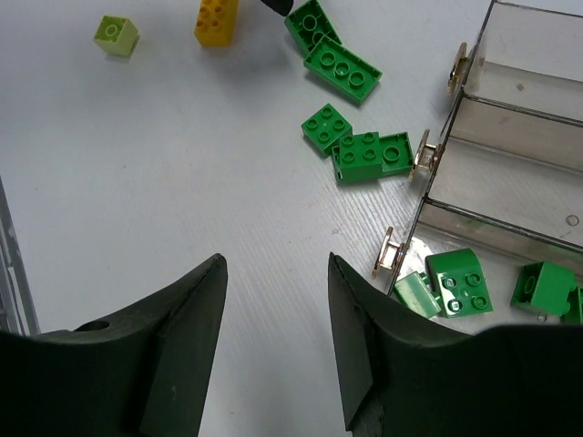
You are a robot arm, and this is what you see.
<question>Which way, left or right, should the view swing so the shot moves off the glossy studded green brick seen at (x=324, y=127) and onto the green lego seen at (x=116, y=36)?</question>
<answer>left</answer>
<question>To widen the gap between the green lego seen at (x=116, y=36) and the orange-yellow brick seen at (x=211, y=36) by moving only the green lego seen at (x=116, y=36), should it be shoved left or right in the image?</question>
<answer>left</answer>
<question>If the orange-yellow brick seen at (x=211, y=36) were pushed sideways until it fit snugly against the glossy studded green brick seen at (x=324, y=127), which way would it travel in the photo, right or left?</question>
<answer>right</answer>
